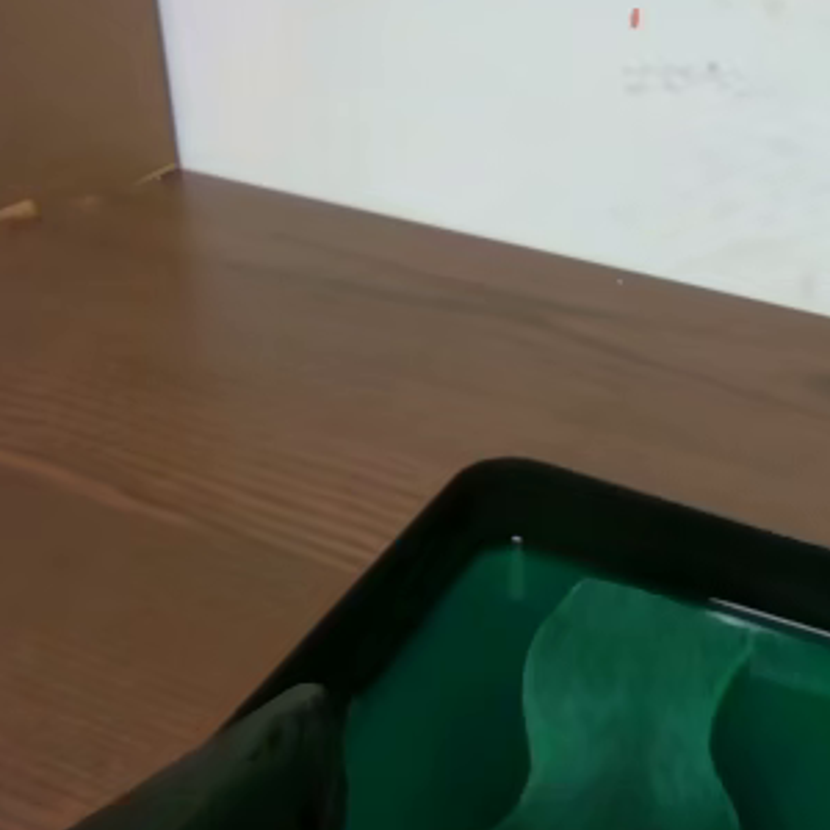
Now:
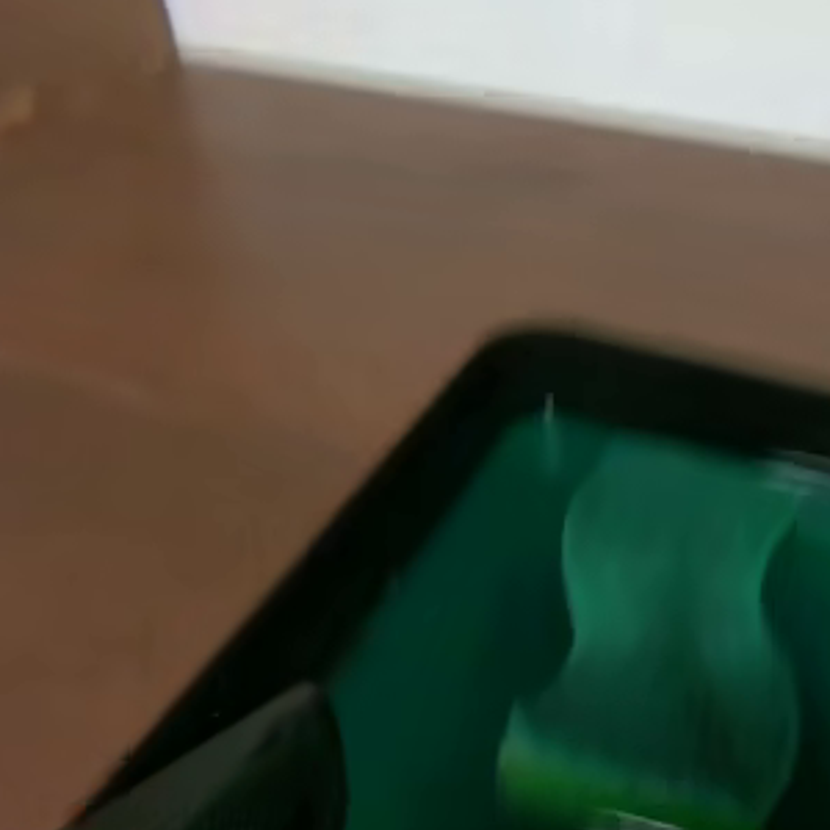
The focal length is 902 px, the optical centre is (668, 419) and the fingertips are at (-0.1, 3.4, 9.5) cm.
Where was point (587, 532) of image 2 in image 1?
[549, 665]
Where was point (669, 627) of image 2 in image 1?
[622, 765]
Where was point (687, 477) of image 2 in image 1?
[648, 616]
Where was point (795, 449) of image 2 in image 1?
[751, 593]
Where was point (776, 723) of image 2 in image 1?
out of view
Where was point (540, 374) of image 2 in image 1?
[511, 501]
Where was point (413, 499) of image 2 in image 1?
[382, 622]
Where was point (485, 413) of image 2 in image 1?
[457, 538]
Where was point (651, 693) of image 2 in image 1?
out of view
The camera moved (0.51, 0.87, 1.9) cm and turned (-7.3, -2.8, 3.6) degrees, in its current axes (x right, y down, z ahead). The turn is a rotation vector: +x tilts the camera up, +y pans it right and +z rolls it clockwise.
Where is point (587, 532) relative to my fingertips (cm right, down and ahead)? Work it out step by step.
In image 1: (549, 665)
Lens distortion: small
With the camera's turn undone = (549, 665) rotated by (7.3, 2.8, -3.6) degrees = (608, 550)
Shift in x = 608 - 587 = 21 px
Pixels from centre = 608 - 668 = -60 px
Depth = (focal length × move right - pixels from centre × move ahead) / shift = (902 × 0.51 - (-60) × 1.9) / 21 = (460.02 - (-114)) / 21 = 574.02 / 21 = 27.3 cm
Right of the camera = (x - centre x) × depth / focal length = (587 - 668) × 27.3 / 902 = -2.5 cm
Down from the camera = (y - centre y) × depth / focal length = (532 - 419) × 27.3 / 902 = 3.4 cm
From the fingertips = (right, down, depth) - fingertips = (-2.5, 3.4, 27.3) - (-0.1, 3.4, 9.5) = (-2.4, 0.0, 17.8) cm
Between the fingers? no
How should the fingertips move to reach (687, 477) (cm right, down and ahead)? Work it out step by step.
In image 1: (648, 616)
Lens distortion: small
With the camera's turn undone = (648, 616) rotated by (7.3, 2.8, -3.6) degrees = (701, 498)
Shift in y = 498 - 477 = 21 px
Pixels from centre = 498 - 419 = 79 px
Depth = (focal length × move down - pixels from centre × move ahead) / shift = (902 × 0.87 - 79 × 1.9) / 21 = (784.74 - 150.1) / 21 = 634.64 / 21 = 30.2 cm
Right of the camera = (x - centre x) × depth / focal length = (687 - 668) × 30.2 / 902 = 0.6 cm
Down from the camera = (y - centre y) × depth / focal length = (477 - 419) × 30.2 / 902 = 1.9 cm
From the fingertips = (right, down, depth) - fingertips = (0.6, 1.9, 30.2) - (-0.1, 3.4, 9.5) = (0.7, -1.5, 20.7) cm
Between the fingers? no
